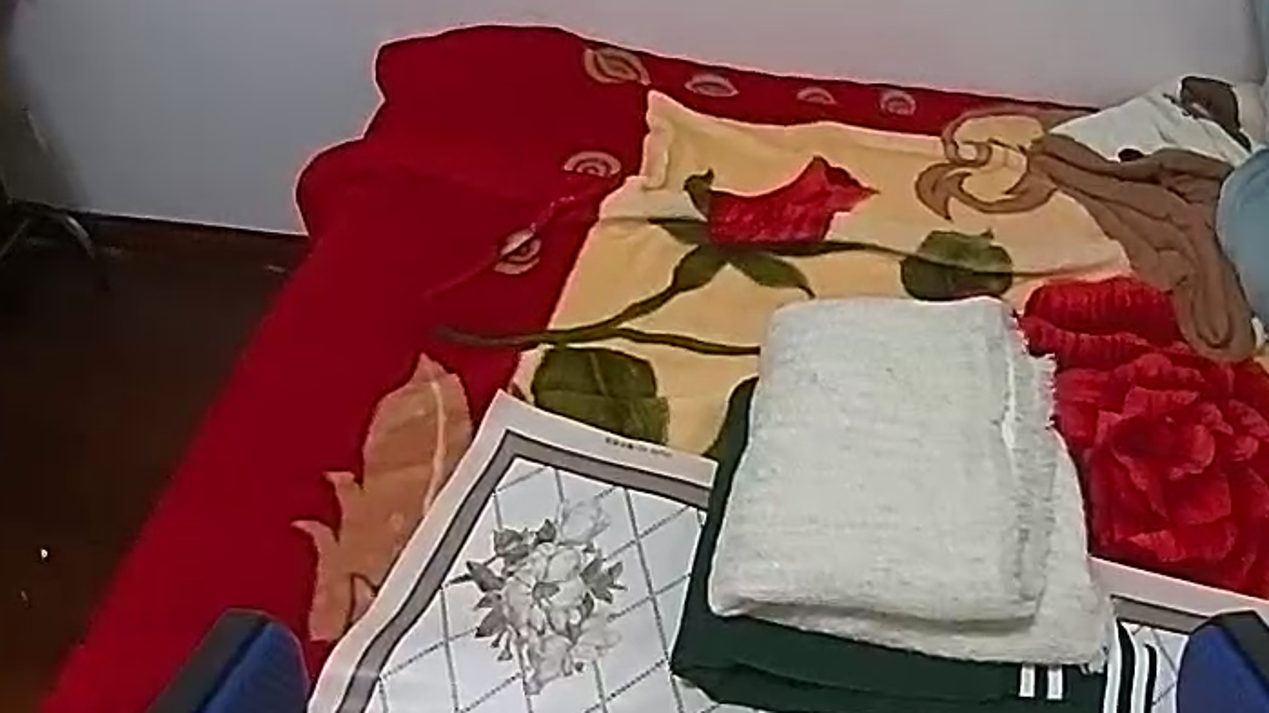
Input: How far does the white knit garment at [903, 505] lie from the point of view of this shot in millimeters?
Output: 779
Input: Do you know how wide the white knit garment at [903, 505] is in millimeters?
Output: 251
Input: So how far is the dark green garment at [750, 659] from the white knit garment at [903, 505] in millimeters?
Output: 158
